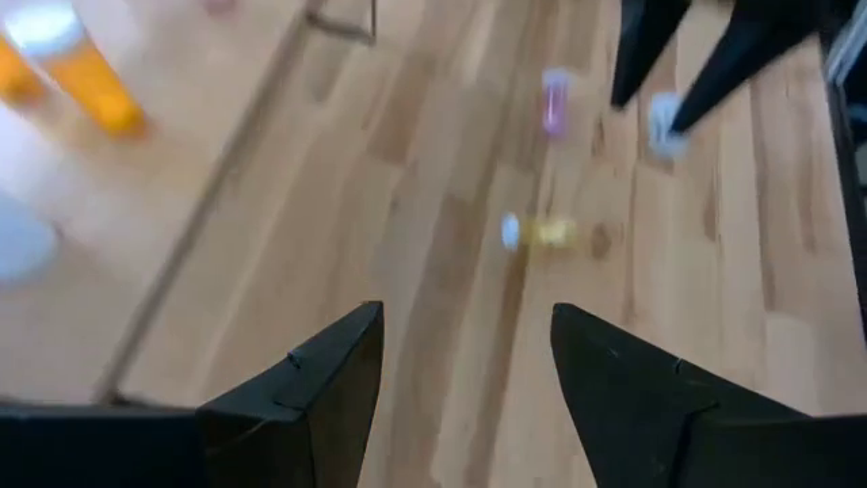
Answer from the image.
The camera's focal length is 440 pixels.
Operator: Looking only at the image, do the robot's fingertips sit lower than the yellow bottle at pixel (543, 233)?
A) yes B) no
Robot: A) yes
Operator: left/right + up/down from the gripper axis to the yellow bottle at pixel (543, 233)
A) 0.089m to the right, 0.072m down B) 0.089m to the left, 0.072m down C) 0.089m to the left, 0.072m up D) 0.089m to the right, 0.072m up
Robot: A) 0.089m to the right, 0.072m down
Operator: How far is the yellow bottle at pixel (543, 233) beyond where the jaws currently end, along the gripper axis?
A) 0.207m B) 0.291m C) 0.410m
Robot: B) 0.291m
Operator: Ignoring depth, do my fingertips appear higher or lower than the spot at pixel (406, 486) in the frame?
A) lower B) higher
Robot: B) higher
